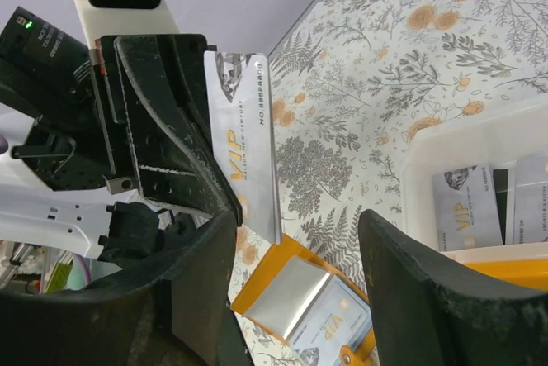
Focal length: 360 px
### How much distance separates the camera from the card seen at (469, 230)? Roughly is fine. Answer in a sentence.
The depth is 32 cm.

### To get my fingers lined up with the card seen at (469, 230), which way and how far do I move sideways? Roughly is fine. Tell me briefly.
Roughly 16 cm right.

